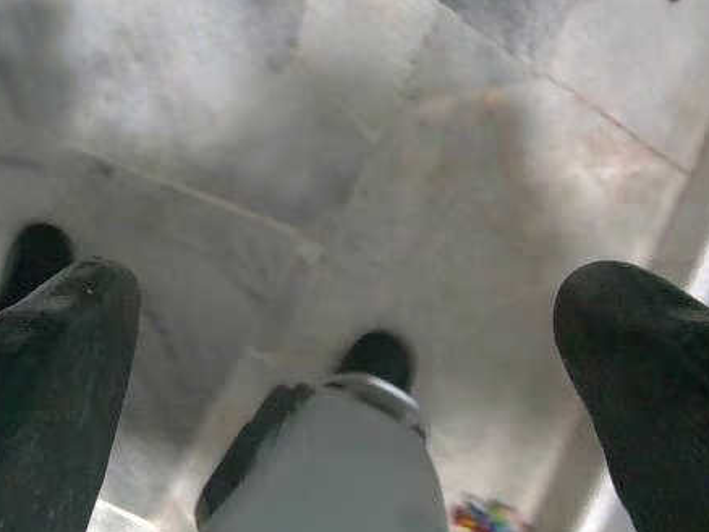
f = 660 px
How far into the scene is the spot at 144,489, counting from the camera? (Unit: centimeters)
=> approx. 62.0 cm
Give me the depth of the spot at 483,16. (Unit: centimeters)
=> approx. 64.9 cm
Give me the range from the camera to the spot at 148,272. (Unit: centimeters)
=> approx. 62.7 cm
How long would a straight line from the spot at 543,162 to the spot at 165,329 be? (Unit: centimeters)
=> approx. 39.9 cm
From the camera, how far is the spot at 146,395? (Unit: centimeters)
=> approx. 62.3 cm
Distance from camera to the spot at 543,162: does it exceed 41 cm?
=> yes
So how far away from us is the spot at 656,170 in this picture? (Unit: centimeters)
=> approx. 66.5 cm
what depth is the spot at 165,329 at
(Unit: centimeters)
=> approx. 62.6 cm
